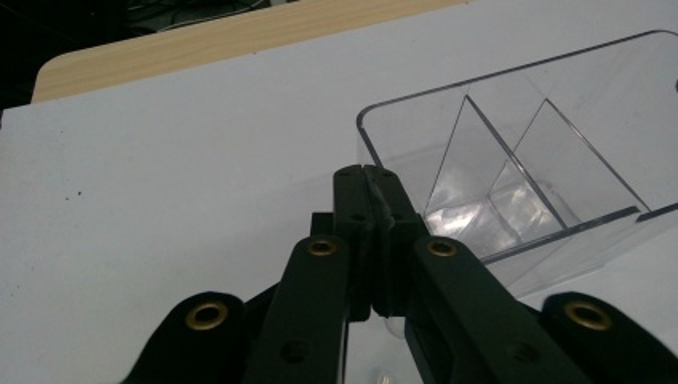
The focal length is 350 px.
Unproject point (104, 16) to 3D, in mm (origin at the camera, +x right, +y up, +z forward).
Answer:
(-857, 643, 1264)

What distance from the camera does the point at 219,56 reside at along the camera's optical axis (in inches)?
12.73

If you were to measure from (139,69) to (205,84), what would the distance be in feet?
0.302

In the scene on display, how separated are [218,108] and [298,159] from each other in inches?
3.23

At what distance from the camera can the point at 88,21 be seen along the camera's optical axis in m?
1.163

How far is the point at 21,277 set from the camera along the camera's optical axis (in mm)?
198

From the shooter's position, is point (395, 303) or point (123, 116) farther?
point (123, 116)

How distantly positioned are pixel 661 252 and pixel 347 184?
20.0cm

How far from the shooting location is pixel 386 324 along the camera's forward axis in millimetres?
175

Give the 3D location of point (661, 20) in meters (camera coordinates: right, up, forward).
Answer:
(0.274, 0.145, 0.292)

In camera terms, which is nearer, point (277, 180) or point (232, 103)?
point (277, 180)

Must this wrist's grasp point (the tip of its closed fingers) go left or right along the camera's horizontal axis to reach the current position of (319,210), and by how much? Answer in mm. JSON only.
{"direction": "left", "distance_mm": 22}

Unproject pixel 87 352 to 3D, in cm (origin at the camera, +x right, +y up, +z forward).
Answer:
(-12.8, -8.3, 17.5)

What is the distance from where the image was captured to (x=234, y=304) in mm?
61

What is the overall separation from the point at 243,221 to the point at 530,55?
0.257 m

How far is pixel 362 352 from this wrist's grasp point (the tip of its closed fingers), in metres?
0.092

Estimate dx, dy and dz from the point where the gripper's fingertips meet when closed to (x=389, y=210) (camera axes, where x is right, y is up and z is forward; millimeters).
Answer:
(2, 2, -27)

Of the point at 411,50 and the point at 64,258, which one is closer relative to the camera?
the point at 64,258

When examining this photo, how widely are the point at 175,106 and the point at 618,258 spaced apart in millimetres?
307

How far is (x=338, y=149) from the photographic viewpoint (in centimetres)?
23.7

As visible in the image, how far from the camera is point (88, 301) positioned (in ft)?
0.620

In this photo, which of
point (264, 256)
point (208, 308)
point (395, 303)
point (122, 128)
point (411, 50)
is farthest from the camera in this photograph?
point (411, 50)

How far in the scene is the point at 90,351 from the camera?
0.176 metres

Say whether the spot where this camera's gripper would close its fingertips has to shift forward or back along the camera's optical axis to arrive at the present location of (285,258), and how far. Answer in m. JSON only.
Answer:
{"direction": "forward", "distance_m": 0.085}

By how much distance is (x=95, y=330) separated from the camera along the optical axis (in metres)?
0.181

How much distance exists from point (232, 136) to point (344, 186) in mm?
172

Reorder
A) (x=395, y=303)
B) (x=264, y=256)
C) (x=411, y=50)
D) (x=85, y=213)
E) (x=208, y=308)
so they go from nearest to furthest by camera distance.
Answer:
1. (x=208, y=308)
2. (x=395, y=303)
3. (x=264, y=256)
4. (x=85, y=213)
5. (x=411, y=50)
